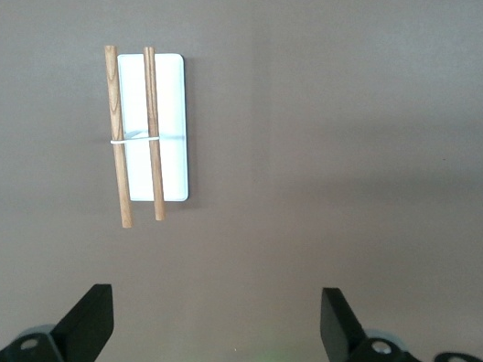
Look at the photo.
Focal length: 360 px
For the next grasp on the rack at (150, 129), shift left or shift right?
left

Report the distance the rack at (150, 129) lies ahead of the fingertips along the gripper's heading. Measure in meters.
approx. 0.329 m

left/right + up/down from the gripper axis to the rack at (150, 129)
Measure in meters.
left by 0.112 m, up by 0.095 m

